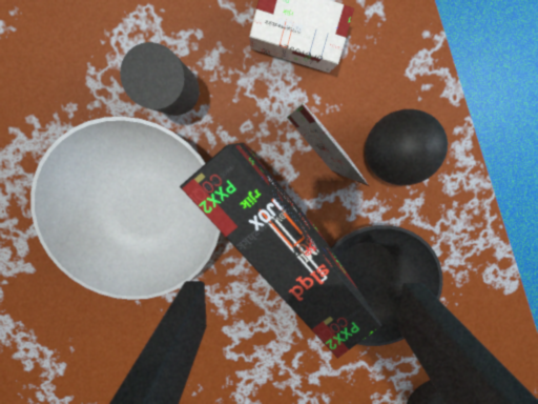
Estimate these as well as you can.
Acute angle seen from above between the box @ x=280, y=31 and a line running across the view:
15°
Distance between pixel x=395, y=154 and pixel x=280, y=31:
13.6 cm
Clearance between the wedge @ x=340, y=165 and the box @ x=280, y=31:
3.1 cm
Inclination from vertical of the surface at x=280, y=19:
90°
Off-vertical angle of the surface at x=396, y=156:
54°
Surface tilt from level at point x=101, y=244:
40°
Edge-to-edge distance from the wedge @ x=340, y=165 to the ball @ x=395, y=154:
1.3 cm
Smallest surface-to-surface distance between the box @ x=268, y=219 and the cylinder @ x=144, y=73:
5.5 cm
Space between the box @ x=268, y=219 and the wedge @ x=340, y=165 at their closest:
4.7 cm
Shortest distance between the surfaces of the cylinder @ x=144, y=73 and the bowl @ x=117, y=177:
1.0 cm
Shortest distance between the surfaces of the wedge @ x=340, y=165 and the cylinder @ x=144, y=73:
8.5 cm
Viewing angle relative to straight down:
11°
